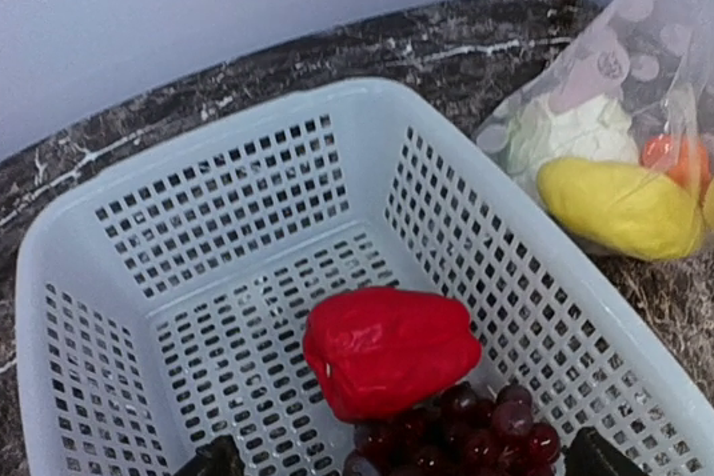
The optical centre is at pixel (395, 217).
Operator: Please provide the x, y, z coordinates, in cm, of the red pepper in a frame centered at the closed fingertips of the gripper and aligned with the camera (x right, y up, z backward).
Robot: -0.7, -0.9, -12.2
